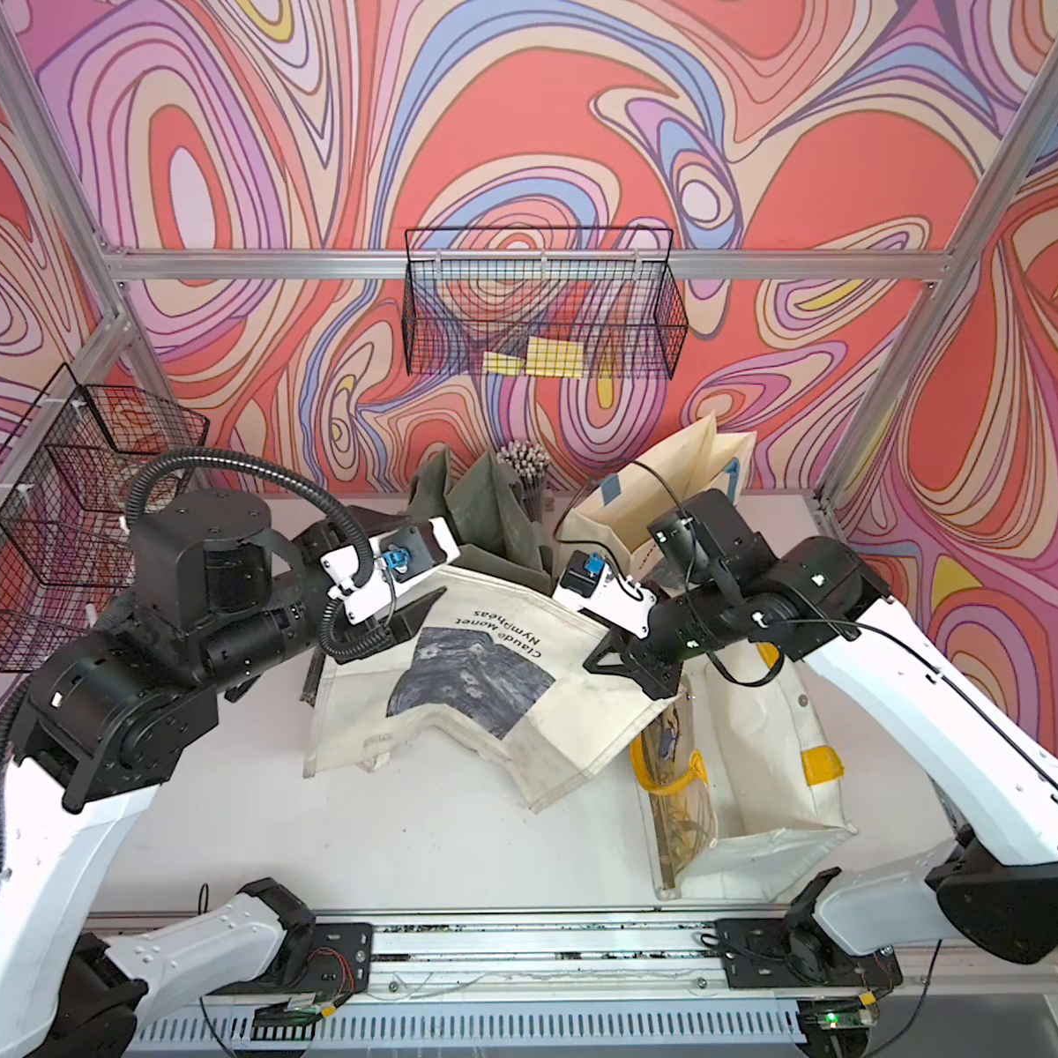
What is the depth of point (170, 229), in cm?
88.8
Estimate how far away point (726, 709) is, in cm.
83.9
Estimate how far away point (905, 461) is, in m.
1.050
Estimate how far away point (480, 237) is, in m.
0.915
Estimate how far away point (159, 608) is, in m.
0.357
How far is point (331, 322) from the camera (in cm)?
100.3
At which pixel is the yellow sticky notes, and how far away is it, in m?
(548, 356), 0.937 m
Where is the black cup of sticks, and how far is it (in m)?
(525, 462), 1.019 m
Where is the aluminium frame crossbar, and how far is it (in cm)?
(415, 267), 89.7 cm
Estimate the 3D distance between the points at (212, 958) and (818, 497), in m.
1.219
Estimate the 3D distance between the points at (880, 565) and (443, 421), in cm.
80.5
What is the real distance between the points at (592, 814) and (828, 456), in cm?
81.0
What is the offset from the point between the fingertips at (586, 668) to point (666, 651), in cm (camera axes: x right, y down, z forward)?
5.7, -3.2, -9.7
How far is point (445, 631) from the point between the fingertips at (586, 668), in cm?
15.2
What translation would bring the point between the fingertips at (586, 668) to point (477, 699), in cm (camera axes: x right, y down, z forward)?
-11.6, 5.5, 10.4
